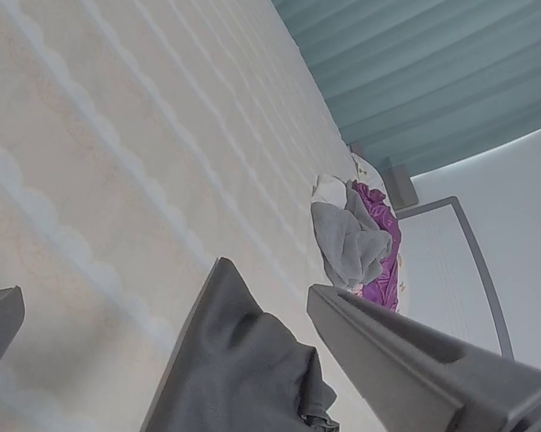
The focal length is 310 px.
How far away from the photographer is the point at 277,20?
101.6 centimetres

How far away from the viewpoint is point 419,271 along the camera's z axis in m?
1.474

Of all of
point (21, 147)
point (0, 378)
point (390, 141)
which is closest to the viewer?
point (0, 378)

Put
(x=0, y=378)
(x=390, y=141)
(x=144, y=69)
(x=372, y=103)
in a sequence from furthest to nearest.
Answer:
(x=390, y=141) → (x=372, y=103) → (x=144, y=69) → (x=0, y=378)

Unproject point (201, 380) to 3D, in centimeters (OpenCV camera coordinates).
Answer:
(-4.1, 11.4, 20.5)

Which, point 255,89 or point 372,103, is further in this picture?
point 372,103

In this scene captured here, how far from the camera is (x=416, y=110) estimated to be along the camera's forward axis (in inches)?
66.28

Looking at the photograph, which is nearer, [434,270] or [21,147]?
[21,147]

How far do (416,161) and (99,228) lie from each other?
205.0 cm

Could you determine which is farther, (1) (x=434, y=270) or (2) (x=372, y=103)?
(2) (x=372, y=103)

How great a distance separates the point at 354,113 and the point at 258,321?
1.664 metres

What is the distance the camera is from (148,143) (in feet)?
0.718

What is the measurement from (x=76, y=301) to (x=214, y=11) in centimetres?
47.4

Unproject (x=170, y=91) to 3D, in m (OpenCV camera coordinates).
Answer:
(-0.089, -0.115, 0.260)

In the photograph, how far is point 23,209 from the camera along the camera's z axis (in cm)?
12.0

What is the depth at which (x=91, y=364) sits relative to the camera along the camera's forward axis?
0.144 metres

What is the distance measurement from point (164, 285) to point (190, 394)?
75mm

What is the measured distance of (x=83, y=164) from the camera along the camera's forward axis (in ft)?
0.524

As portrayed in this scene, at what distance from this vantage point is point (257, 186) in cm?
39.1

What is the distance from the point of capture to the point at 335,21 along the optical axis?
1383mm

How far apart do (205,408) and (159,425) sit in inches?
1.62

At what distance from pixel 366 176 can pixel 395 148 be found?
54.0 cm

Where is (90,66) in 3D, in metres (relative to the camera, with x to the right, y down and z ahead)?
(-0.122, -0.103, 0.173)
